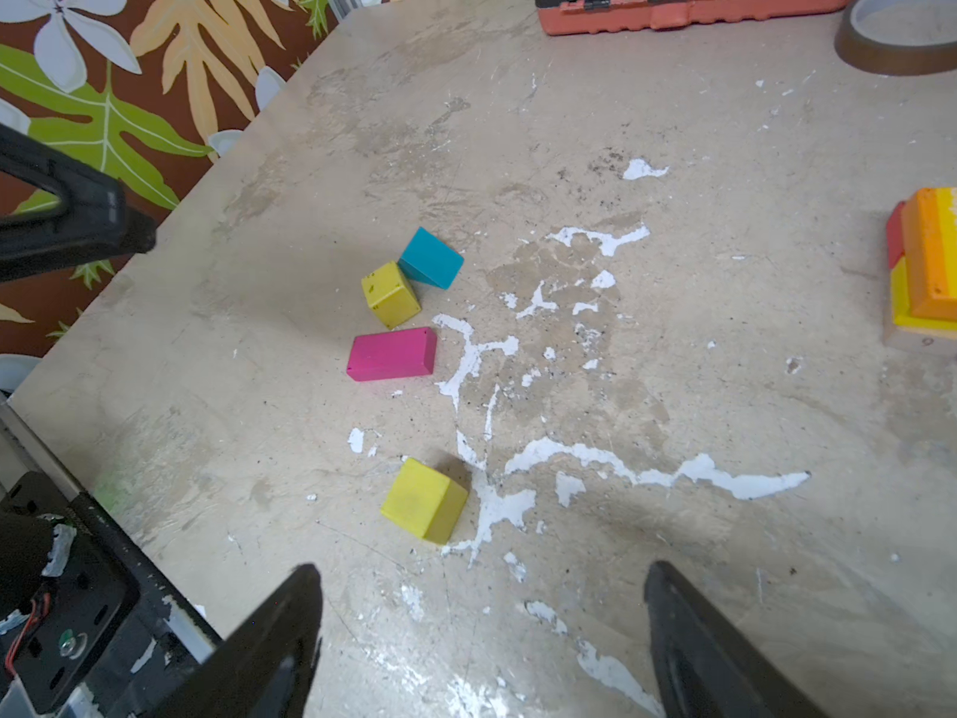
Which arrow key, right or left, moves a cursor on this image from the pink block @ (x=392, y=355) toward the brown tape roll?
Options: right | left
right
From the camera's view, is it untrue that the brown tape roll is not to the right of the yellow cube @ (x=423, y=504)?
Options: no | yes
yes
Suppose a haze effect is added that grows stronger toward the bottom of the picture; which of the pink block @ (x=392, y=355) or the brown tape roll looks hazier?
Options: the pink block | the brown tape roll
the pink block
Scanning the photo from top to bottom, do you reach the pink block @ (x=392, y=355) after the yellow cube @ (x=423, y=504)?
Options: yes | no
no
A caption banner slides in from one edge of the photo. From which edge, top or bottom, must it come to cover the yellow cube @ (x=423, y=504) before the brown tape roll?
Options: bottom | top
bottom
